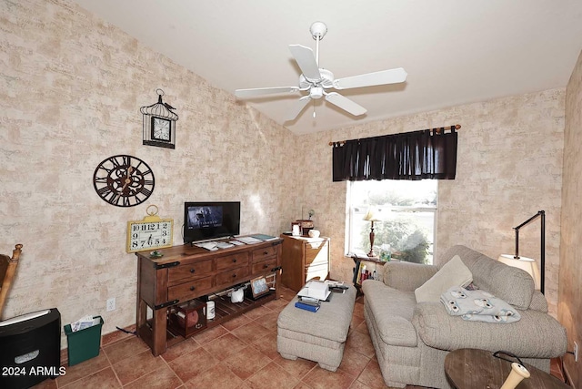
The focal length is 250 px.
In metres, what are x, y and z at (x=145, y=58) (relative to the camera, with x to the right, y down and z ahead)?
(-1.49, -1.39, 2.57)

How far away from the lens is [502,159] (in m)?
2.74

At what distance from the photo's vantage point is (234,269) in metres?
2.82

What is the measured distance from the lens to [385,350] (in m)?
1.86

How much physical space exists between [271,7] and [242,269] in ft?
8.36

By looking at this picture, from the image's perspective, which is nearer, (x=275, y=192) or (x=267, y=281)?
(x=267, y=281)

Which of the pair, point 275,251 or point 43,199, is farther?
point 275,251

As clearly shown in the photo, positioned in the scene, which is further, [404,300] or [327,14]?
[404,300]

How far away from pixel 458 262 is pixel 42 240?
3.53 meters

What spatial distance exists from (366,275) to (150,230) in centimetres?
277

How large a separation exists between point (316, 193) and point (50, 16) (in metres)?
3.57

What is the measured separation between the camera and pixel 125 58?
2.43 meters

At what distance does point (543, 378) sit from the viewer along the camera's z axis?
129cm

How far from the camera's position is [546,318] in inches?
64.4

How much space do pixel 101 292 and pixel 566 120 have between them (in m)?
4.70

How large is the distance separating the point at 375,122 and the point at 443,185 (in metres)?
1.27

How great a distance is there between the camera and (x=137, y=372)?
1.98m

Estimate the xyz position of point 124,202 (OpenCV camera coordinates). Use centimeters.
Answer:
(-163, 8, 245)

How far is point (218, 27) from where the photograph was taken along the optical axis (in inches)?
87.4

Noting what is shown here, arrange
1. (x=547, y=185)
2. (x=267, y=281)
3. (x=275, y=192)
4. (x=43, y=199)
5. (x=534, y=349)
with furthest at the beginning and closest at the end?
1. (x=275, y=192)
2. (x=267, y=281)
3. (x=547, y=185)
4. (x=43, y=199)
5. (x=534, y=349)

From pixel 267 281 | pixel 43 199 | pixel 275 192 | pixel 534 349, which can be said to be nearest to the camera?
pixel 534 349

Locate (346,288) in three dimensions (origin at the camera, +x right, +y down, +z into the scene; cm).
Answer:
(59, 99, 265)

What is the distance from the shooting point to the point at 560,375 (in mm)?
2051
